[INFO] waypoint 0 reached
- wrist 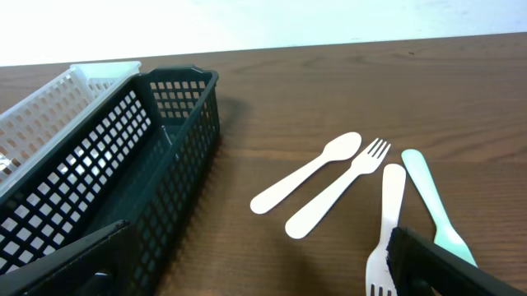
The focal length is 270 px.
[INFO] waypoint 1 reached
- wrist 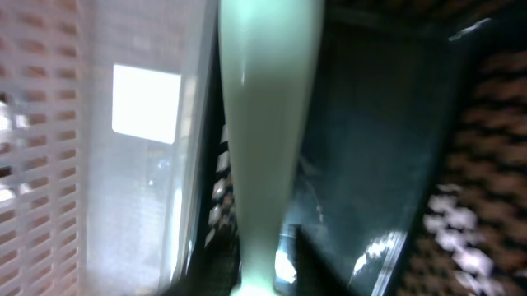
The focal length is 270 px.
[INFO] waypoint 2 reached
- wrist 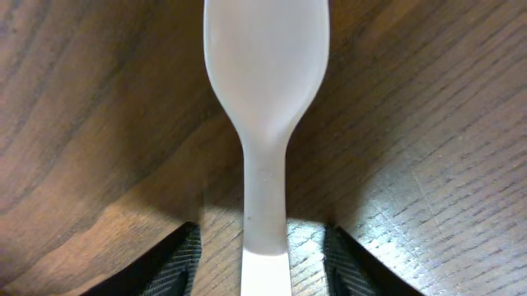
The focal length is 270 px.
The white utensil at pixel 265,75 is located 5.8cm from the end effector's fingertips.
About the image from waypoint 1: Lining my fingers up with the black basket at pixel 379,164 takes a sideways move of 7.2cm right.
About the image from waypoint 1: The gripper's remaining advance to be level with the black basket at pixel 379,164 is 7.3cm.
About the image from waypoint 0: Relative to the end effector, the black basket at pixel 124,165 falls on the left.
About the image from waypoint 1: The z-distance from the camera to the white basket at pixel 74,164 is 19.8cm.
